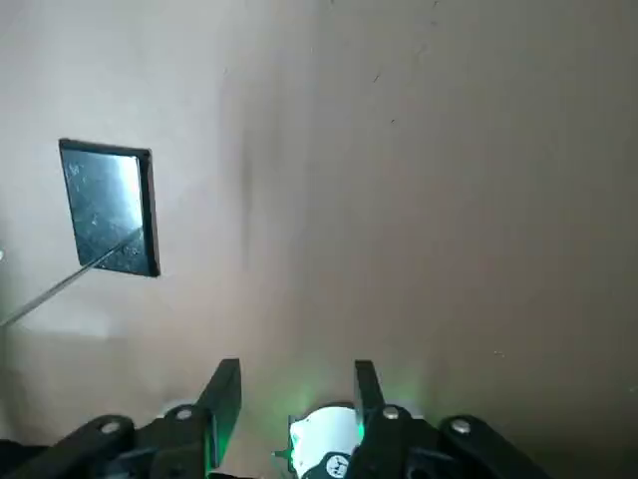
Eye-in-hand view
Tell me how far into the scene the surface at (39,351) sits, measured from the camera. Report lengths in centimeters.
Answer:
73.8 cm
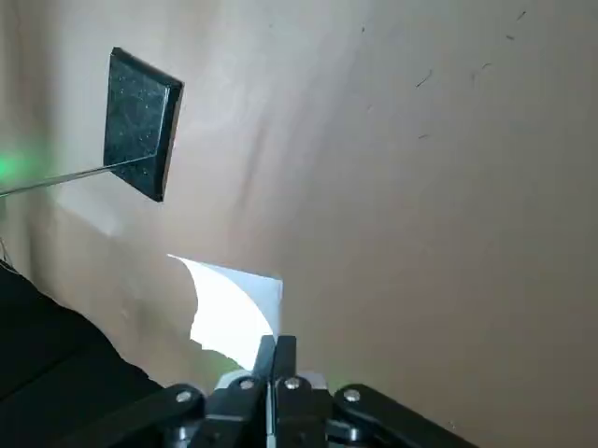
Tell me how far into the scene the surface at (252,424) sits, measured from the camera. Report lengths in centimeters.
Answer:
9.6 cm
